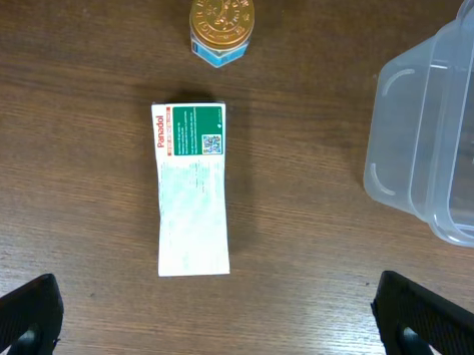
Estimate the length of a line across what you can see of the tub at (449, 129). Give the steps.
Actual size ≈ 11.8 cm
Opposite edges: (452, 21), (452, 243)
Size in pixels = 243 - 21 = 222 px
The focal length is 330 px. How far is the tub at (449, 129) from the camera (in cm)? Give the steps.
Distance from the camera = focal length * actual size / size in pixels = 330 * 11.8 / 222 = 17.5 cm
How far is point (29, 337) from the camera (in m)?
0.081
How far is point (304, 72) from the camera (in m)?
0.254
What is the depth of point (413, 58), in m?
0.222
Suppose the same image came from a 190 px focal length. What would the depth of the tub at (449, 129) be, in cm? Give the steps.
Distance from the camera = focal length * actual size / size in pixels = 190 * 11.8 / 222 = 10.1 cm
